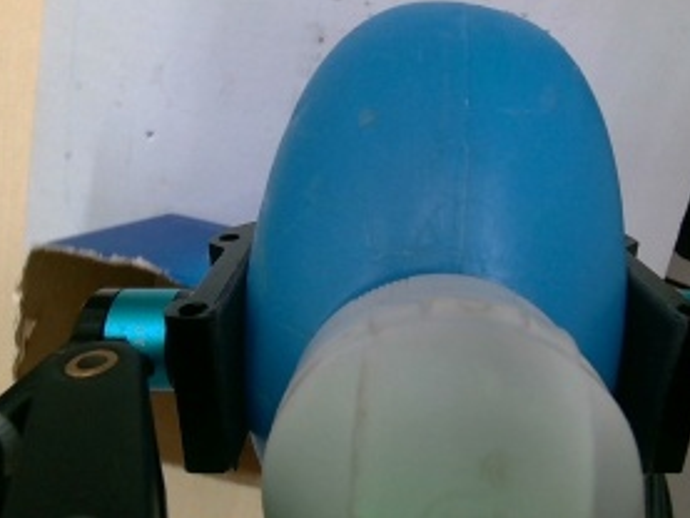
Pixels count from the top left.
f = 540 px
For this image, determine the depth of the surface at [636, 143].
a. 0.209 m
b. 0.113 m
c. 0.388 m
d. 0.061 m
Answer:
c
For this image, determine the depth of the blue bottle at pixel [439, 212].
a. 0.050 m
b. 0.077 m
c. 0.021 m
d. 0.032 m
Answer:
b
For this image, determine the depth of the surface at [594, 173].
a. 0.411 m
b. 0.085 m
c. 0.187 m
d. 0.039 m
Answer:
b
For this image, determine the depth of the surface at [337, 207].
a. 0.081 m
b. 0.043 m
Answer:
a
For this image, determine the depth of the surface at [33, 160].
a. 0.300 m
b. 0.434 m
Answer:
b
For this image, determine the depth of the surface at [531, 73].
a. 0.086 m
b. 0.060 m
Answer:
a
